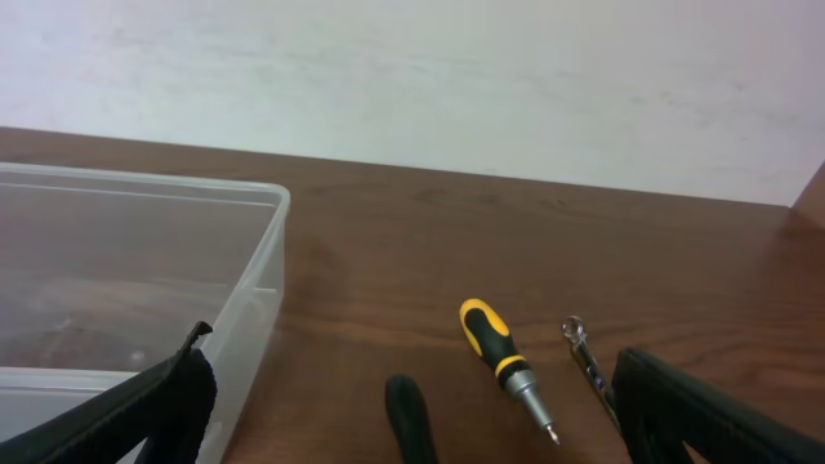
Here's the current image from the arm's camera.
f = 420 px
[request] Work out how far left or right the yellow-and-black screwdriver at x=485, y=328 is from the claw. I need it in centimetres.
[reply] Something like 6 cm to the right.
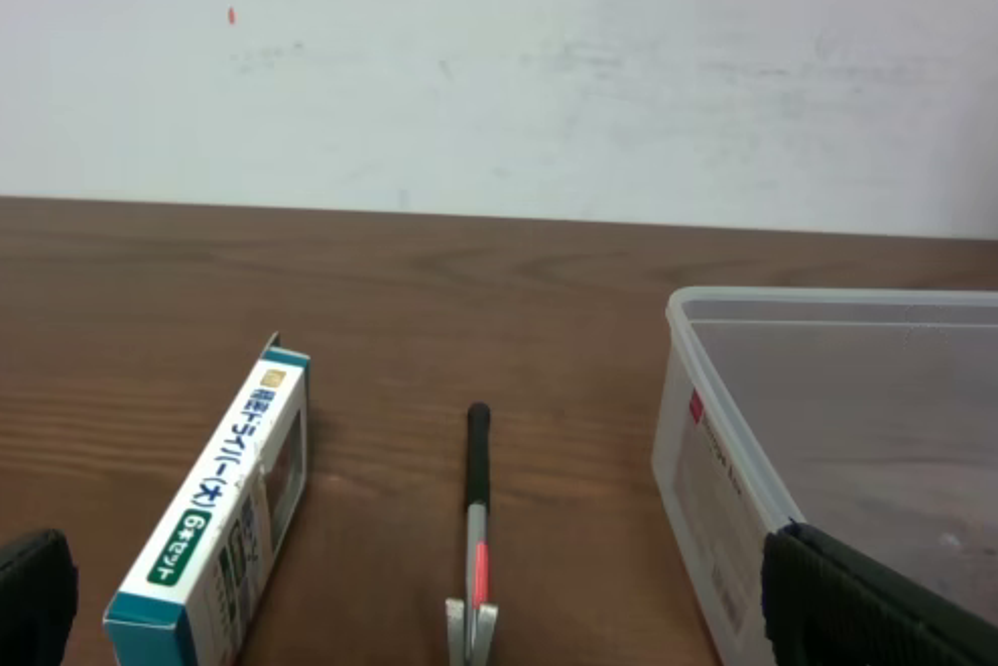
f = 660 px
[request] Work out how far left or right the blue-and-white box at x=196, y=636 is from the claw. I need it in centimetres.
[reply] Something like 7 cm to the left.
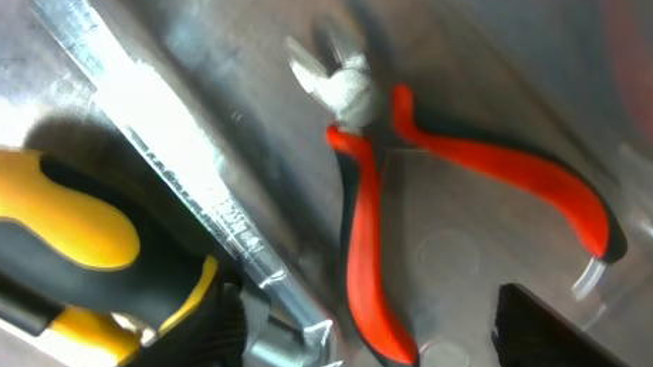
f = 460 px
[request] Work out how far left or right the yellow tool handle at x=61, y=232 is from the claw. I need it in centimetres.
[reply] Something like 7 cm to the left.
